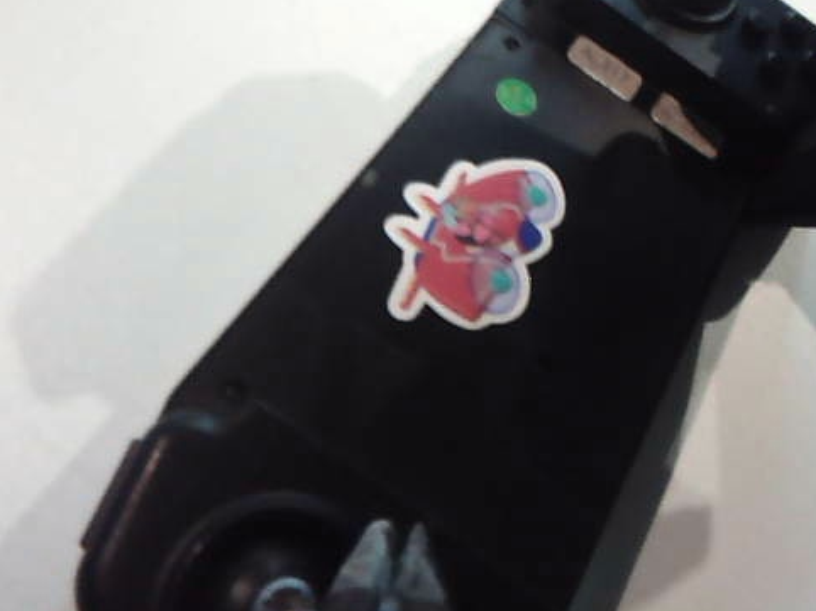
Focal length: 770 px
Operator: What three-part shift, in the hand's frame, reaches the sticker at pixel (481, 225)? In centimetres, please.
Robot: Right by 1.1 centimetres; up by 0.2 centimetres; forward by 8.8 centimetres.
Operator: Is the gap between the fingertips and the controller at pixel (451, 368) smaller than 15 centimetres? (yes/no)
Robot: Yes.
